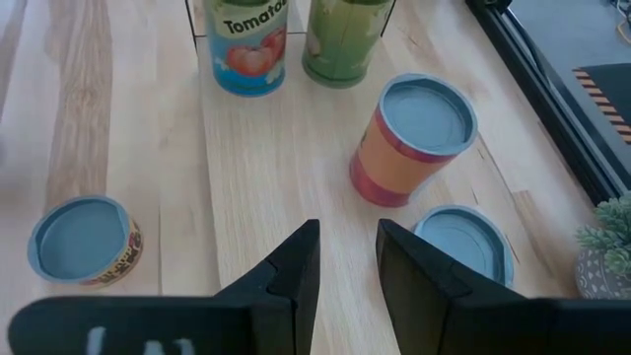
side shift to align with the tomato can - 70 mm left
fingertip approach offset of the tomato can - 165 mm
